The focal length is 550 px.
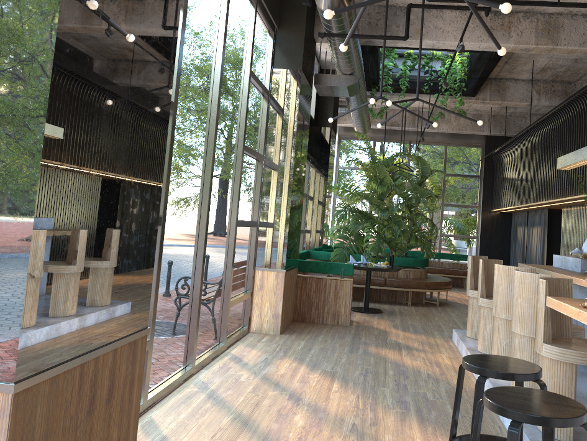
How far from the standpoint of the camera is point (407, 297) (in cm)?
1045

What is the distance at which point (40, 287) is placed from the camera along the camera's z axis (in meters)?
2.01

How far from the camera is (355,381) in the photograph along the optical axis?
4997mm

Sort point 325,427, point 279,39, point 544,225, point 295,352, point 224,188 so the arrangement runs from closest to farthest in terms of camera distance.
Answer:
point 325,427 < point 224,188 < point 295,352 < point 279,39 < point 544,225

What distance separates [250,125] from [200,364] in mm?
2659

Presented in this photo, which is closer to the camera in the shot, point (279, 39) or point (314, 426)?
point (314, 426)

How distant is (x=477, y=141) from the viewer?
14300 mm

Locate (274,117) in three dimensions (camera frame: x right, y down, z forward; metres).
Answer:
(-0.23, -1.29, 6.88)

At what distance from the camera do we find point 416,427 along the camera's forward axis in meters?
3.94

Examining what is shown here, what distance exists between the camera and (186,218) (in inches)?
181

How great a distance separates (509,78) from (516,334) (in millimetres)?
7330

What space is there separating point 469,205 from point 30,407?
1356cm

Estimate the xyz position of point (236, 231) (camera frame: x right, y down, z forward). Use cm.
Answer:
(-61, 11, 616)

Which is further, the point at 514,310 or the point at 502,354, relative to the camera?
the point at 502,354

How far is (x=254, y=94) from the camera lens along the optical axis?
6382 millimetres

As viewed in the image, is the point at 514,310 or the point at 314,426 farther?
the point at 514,310

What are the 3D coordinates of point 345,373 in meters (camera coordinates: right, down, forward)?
(0.49, 1.42, 5.25)

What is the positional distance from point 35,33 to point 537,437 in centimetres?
348

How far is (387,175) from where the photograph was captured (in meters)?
11.0

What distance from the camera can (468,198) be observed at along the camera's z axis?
1442 centimetres

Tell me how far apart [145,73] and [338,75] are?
543 cm

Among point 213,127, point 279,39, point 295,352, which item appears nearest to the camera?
point 213,127

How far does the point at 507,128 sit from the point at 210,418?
38.7ft
